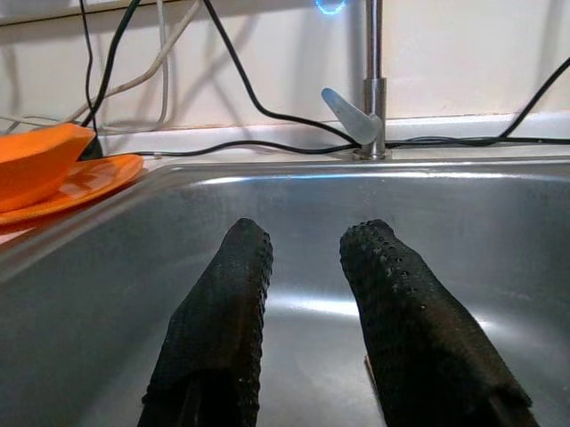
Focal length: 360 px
### How far from the camera would you say the spot at pixel 220,71 is? Answer in millimeters. Leave out the unit.
482

### What is the depth value of the spot at pixel 405,16? Answer in millimeters. Leave out the unit.
404

### Give me the direct distance from the spot at pixel 175,235 to the spot at pixel 165,150. Answer in millimeters. Leave out the unit.
167

### In this picture, how far from the camera is the spot at pixel 148,181? Answer in millimeters. Leave out the unit.
414

### Depth of the spot at pixel 362,146 from the viewer? Answer in millimeters. Leave out the unit.
418

### Compare the spot at pixel 175,235 with the spot at pixel 165,150: which one is closer to the camera?
spot at pixel 175,235

### Report the depth value at the spot at pixel 482,26. Answer in millimeters. Leave out the unit.
394

